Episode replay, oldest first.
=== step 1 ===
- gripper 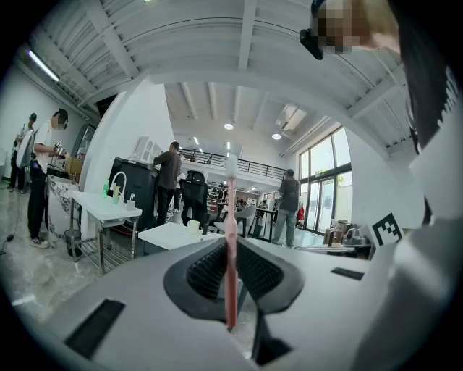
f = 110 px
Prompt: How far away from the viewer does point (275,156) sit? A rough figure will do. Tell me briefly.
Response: Maybe 6.7 m.

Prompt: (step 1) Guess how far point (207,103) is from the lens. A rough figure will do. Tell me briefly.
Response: That's 5.6 m.

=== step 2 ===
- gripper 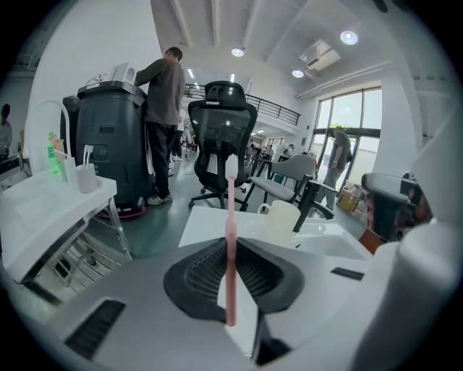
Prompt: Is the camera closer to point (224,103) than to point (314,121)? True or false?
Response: true

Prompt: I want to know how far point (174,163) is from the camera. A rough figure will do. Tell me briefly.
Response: It's roughly 2.2 m from the lens.

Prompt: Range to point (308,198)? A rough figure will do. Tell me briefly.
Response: I'd say 0.3 m.

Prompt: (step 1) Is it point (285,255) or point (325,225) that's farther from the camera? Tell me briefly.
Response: Point (325,225) lies farther out.

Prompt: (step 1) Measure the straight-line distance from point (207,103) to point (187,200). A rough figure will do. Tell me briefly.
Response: It comes to 6.6 m.

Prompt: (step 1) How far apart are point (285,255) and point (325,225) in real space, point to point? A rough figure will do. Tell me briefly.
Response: approx 5.2 m

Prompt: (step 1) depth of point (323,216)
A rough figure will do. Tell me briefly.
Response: Maybe 3.6 m.

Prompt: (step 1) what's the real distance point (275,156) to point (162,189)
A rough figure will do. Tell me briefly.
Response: Just about 6.8 m.

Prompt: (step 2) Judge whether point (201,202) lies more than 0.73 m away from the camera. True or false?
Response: true

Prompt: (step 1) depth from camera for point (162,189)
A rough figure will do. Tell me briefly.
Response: It's about 1.5 m away.

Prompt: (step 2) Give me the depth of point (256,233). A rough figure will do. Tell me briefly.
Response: Roughly 0.3 m.

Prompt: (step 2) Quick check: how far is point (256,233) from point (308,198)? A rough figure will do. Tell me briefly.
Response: roughly 0.2 m

